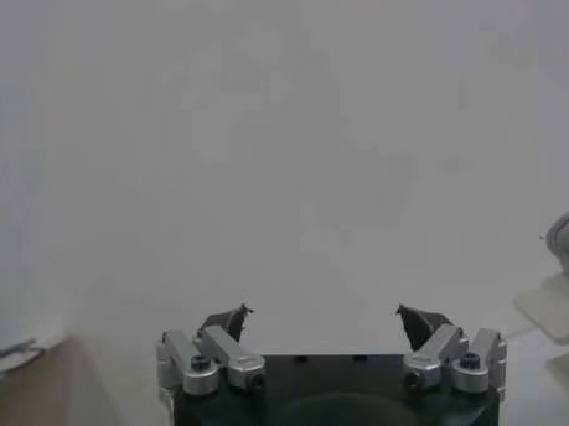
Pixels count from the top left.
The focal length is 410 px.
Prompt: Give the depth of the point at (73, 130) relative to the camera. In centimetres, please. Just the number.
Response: 62.8

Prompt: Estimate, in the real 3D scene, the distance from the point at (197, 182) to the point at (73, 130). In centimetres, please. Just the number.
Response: 20.3

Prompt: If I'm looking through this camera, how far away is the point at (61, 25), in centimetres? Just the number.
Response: 61.2

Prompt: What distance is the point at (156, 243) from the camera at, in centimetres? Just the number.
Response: 64.0

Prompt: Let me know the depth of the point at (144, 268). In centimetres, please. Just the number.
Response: 64.7

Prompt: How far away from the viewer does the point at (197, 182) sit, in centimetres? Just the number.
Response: 62.2

